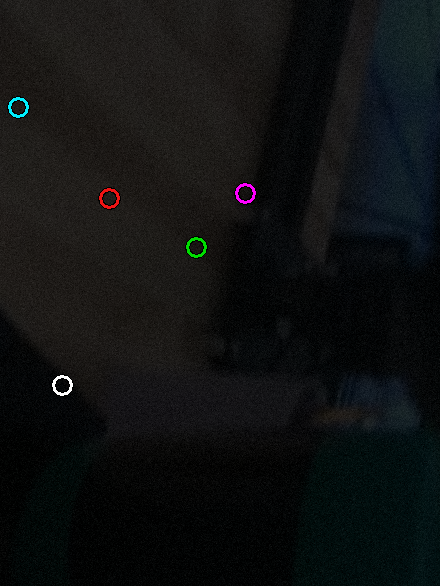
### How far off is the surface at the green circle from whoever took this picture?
About 52.4 centimetres.

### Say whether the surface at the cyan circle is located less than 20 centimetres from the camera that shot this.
No.

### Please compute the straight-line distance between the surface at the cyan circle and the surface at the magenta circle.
About 25.8 centimetres.

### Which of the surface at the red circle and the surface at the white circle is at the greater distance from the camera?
The surface at the red circle.

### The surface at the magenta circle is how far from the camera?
About 58.6 centimetres.

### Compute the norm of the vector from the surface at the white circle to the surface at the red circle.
About 35.1 centimetres.

